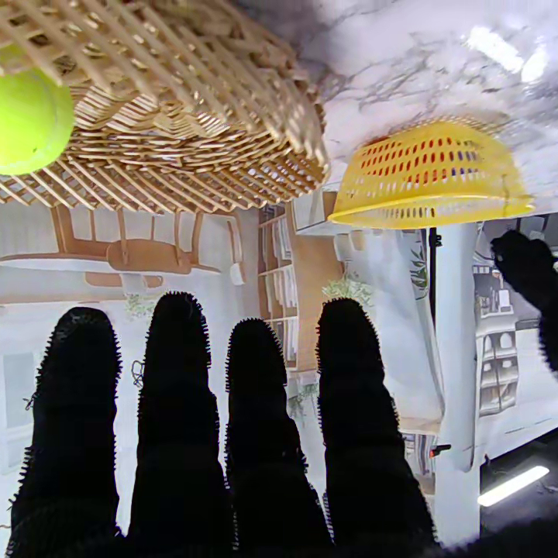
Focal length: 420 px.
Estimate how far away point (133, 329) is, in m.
0.692
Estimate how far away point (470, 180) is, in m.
0.331
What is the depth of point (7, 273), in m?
0.574
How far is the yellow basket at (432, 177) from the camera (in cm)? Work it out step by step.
Real span ≈ 15.1 cm
Opposite edges: (341, 185), (513, 164)
Span in pixels = √((513 - 341)² + (185 - 164)²) = 173 px
Depth = focal length · real span / span in pixels = 420 · 15.1 / 173 = 36.7 cm
